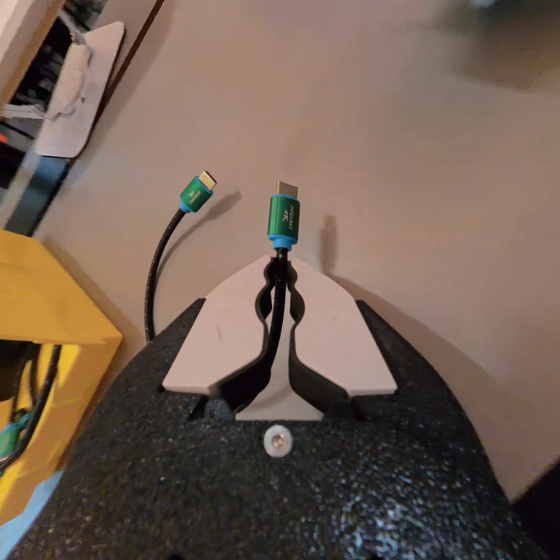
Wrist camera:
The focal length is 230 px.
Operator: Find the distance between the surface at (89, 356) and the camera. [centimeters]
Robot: 21
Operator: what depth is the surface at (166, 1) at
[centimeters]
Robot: 33
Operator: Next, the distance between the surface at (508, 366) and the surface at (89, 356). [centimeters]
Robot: 31
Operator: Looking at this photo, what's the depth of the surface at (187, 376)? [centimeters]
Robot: 7
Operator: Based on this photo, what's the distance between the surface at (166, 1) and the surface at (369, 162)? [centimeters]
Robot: 40
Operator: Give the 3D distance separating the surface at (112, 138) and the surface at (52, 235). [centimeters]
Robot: 17
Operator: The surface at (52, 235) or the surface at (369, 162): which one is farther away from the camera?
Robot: surface at (52, 235)
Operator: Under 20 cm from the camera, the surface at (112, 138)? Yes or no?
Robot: No
